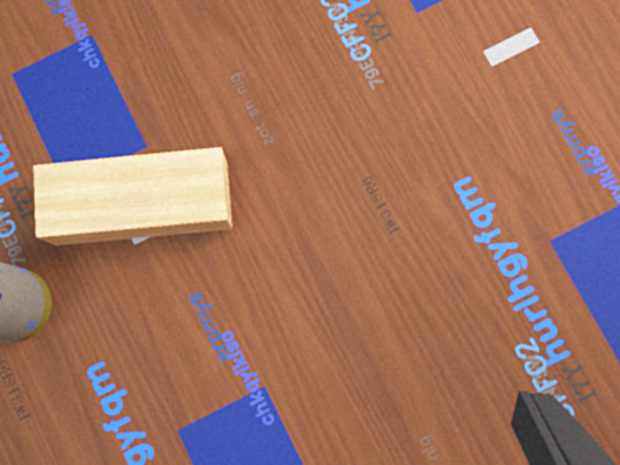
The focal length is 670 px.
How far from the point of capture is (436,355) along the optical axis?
0.482 m

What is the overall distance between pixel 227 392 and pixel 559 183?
28.6 cm

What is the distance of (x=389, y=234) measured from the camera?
0.495 meters

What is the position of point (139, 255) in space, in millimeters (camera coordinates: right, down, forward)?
(-126, 17, 487)

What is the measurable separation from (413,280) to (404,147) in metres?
0.099

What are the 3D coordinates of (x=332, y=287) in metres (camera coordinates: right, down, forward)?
(0.016, 0.040, 0.487)

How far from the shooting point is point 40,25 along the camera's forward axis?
0.513 meters

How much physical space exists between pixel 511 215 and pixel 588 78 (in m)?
0.121

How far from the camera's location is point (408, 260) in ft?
1.614

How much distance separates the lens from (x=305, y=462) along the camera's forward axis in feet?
1.533

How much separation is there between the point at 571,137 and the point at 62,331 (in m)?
0.401

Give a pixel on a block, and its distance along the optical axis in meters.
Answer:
(132, 196), 0.452 meters

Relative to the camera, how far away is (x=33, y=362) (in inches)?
18.59

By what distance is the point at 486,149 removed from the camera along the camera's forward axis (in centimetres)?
50.7

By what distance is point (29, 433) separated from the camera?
46.4 centimetres
